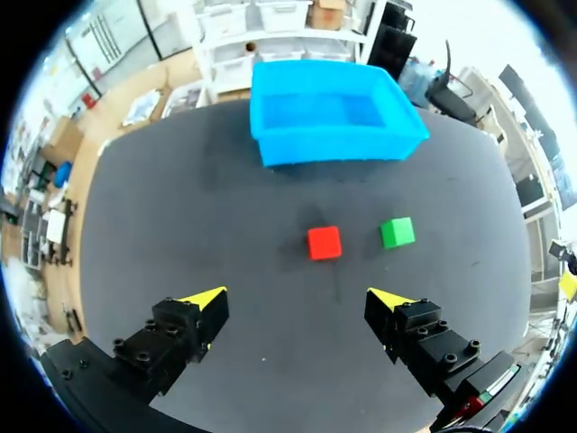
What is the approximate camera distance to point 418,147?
273 mm

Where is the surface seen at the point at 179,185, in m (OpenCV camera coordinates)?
(-0.167, -0.051, 0.232)

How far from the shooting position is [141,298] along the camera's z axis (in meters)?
0.181

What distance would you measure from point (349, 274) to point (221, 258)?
0.152 meters

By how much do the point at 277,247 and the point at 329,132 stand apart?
0.141m

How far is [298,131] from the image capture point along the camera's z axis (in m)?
0.181

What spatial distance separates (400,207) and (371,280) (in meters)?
0.108

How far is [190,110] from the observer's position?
0.901 feet

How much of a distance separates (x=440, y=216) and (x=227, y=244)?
12.29 inches

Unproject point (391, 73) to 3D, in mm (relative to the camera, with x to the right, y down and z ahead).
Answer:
(808, -1254, 1103)

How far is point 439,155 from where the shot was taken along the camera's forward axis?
0.900 ft

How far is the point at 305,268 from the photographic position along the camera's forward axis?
0.211 m

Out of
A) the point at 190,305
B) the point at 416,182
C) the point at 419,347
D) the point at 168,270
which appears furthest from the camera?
the point at 416,182

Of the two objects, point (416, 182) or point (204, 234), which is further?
point (416, 182)

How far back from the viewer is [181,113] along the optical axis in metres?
0.273

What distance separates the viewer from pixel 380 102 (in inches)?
10.81

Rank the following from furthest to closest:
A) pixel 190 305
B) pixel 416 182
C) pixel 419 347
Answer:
pixel 416 182 → pixel 190 305 → pixel 419 347

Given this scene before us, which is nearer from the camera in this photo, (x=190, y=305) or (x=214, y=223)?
(x=190, y=305)

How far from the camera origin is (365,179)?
0.246 m

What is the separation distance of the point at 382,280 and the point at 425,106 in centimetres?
193.3

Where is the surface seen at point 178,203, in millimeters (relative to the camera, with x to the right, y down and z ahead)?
(-163, -24, 224)

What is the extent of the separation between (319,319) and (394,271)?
0.111 metres
